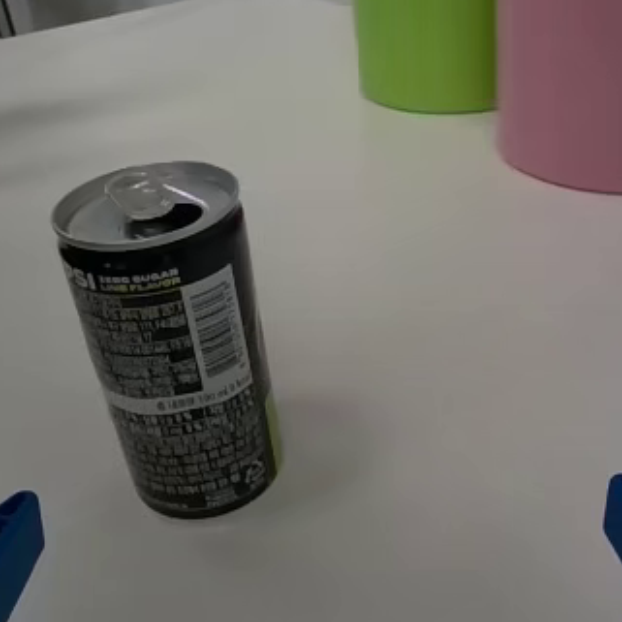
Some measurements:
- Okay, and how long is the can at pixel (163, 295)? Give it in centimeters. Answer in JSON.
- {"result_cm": 11.2}
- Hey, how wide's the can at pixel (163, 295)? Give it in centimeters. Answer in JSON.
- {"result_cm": 4.9}
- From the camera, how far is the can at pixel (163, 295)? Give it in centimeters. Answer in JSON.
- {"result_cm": 19.9}
